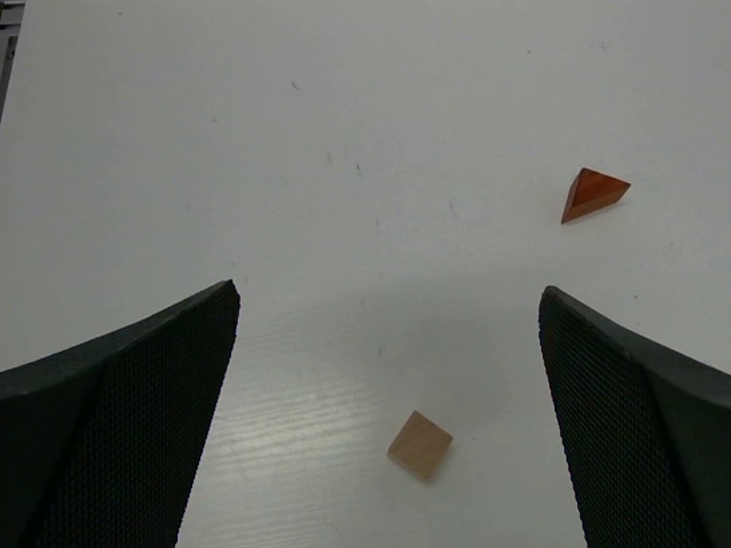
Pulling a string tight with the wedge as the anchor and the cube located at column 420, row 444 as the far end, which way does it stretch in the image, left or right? left
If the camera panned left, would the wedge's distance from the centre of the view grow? yes
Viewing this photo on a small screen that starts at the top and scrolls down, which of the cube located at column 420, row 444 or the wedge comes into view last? the cube
